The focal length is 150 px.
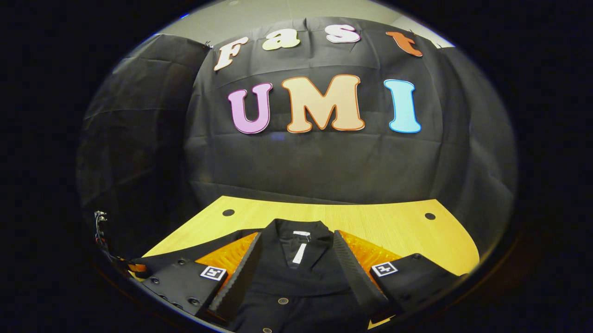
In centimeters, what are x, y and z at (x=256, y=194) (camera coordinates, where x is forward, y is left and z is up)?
(88.2, 21.8, -9.1)

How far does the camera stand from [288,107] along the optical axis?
67.1cm

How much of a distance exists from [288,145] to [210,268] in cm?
71.8

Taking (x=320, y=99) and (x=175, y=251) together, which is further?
(x=320, y=99)

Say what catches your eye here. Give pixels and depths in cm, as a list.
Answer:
- yellow wooden table (371, 222): 47.4 cm
- black buttoned garment (296, 286): 24.4 cm

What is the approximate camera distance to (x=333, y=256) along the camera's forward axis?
0.332 m

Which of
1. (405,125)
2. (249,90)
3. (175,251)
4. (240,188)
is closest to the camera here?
(175,251)

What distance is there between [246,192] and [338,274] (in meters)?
0.754

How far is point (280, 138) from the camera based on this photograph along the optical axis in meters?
0.738

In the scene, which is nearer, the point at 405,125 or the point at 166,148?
the point at 405,125

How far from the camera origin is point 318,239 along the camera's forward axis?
392mm

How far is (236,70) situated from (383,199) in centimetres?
118.7

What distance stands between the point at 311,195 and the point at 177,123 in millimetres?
1032

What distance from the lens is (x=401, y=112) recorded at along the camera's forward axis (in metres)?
0.507

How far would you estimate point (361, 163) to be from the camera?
65.8 centimetres

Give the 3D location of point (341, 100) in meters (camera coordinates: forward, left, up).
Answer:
(0.587, -0.218, 0.417)

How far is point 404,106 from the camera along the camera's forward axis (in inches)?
19.25

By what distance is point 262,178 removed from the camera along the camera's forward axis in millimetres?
838
